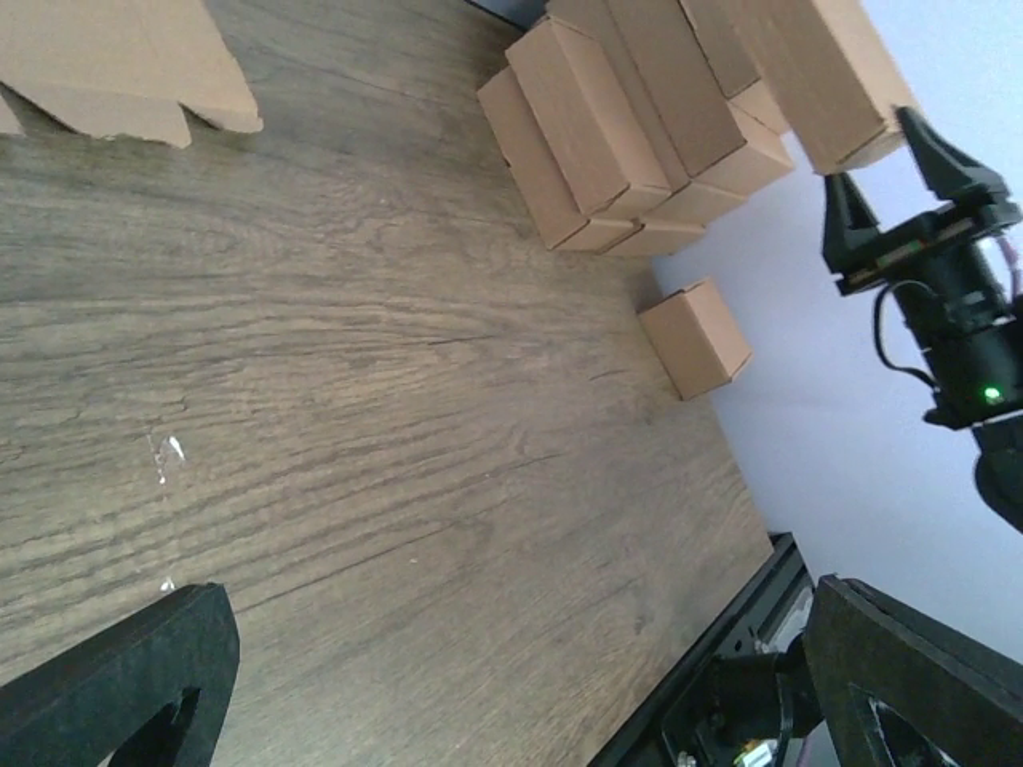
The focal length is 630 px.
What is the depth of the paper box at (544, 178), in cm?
63.6
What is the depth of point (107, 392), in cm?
28.3
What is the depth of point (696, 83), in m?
0.600
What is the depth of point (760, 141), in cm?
62.9
